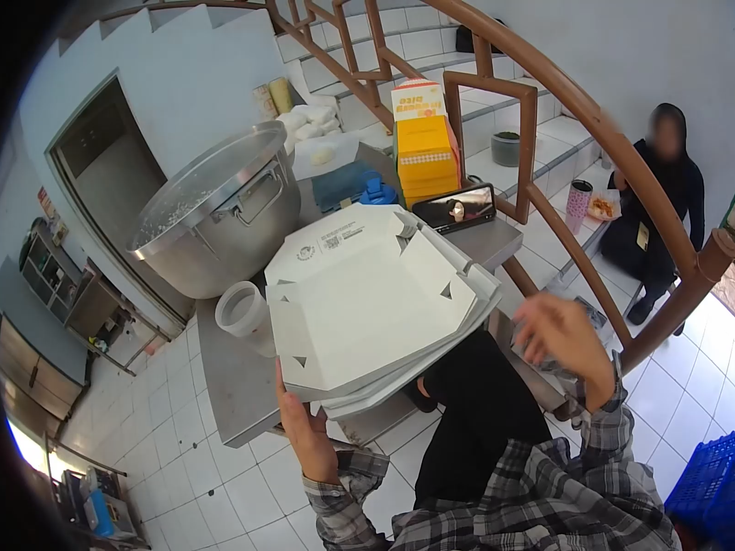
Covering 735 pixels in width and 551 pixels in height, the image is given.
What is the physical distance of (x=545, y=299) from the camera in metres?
0.279

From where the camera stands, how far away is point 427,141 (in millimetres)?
441

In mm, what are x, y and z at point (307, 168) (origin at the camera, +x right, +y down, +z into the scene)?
(-225, -379, 952)

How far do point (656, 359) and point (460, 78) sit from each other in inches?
56.96

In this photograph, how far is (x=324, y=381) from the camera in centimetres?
31.5

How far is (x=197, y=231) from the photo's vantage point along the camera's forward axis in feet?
1.363

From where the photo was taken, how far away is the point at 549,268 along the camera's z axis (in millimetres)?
808

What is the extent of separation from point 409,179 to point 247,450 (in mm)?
1440

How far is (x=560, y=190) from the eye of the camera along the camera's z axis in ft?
3.154

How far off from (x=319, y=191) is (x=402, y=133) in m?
0.383

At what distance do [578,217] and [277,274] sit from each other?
100.9cm

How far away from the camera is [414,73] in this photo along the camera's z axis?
58.4 cm

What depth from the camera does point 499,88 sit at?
0.392 m

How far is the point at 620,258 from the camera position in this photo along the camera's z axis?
86.7 centimetres

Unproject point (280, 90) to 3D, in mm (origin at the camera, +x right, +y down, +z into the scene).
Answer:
(-510, -971, 1221)

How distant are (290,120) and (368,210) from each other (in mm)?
893

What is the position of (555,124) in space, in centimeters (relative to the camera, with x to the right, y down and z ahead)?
(95.2, -81.1, 107.9)

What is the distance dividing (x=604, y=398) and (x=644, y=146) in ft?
3.757
